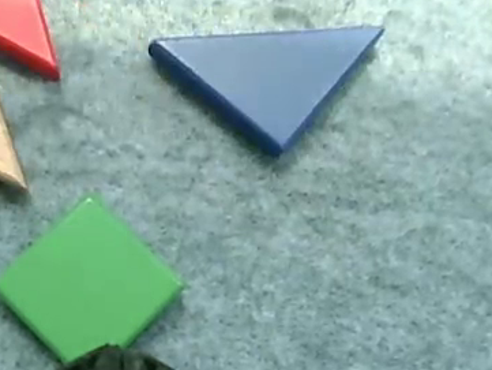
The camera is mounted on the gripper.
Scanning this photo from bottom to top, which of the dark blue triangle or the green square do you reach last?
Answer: the dark blue triangle
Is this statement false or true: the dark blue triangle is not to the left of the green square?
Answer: true
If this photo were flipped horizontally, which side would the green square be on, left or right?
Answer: right
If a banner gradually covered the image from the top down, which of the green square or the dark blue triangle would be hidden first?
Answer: the dark blue triangle
